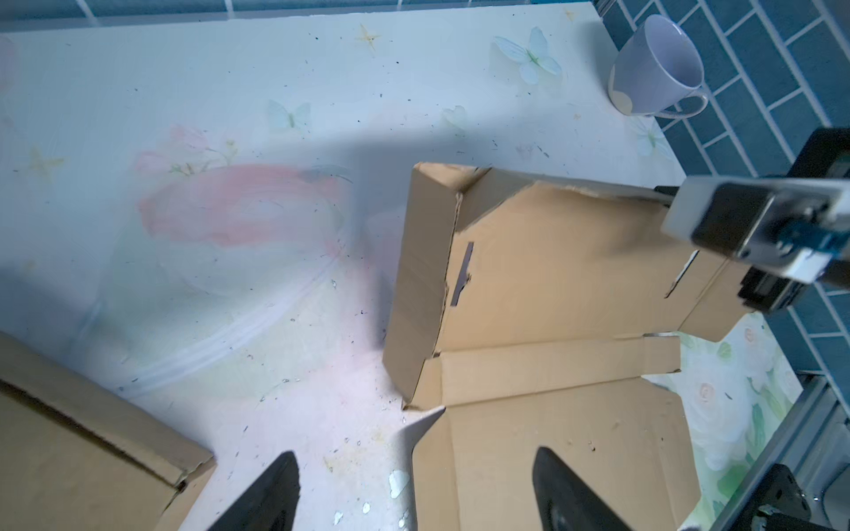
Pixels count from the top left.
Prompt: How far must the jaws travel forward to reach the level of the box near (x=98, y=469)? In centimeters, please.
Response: 4.8 centimeters

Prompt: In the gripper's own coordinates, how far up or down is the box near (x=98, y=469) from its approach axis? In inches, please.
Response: down: 2.8 inches

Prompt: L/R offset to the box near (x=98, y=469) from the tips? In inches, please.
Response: left: 6.9 inches

